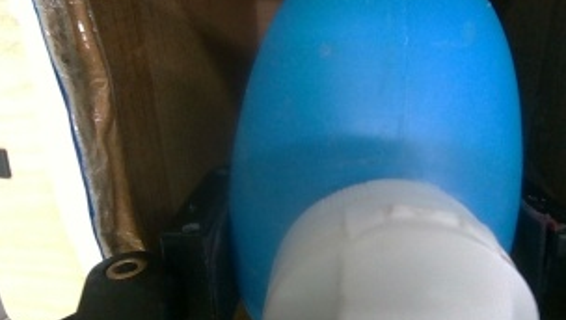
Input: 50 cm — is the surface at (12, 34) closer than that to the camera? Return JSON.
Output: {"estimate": true}
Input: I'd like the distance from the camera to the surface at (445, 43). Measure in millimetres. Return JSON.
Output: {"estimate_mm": 67}
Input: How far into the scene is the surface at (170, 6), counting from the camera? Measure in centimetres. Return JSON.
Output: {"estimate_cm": 11}
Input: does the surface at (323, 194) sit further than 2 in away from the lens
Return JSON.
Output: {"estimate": true}
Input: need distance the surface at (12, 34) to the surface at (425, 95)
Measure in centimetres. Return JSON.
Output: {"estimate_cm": 28}
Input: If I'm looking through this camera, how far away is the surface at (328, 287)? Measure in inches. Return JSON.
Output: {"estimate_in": 2}
